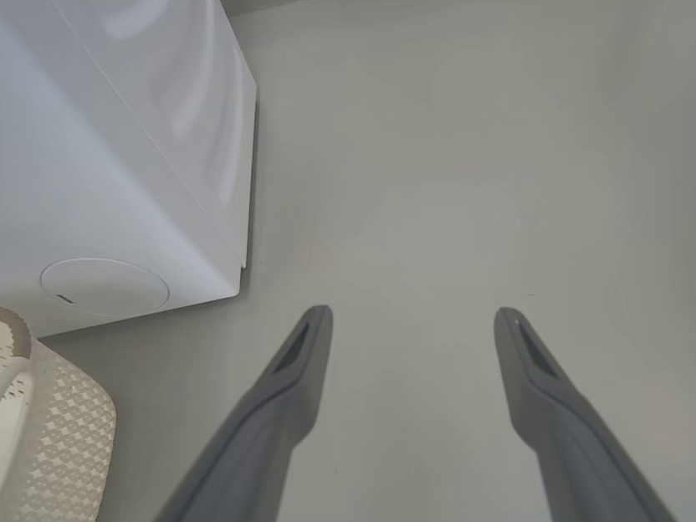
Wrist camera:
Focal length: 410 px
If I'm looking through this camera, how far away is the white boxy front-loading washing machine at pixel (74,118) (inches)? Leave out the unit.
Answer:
11.6
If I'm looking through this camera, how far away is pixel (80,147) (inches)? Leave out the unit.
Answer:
12.3
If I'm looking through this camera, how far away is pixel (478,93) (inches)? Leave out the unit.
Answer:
25.4
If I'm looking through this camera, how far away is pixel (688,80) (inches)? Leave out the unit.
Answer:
22.2
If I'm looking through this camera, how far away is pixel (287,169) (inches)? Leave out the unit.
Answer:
24.9
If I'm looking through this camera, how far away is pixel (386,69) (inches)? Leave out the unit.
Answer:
29.1
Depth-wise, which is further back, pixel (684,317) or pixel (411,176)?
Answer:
pixel (411,176)
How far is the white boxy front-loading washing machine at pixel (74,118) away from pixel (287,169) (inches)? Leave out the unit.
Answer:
13.9
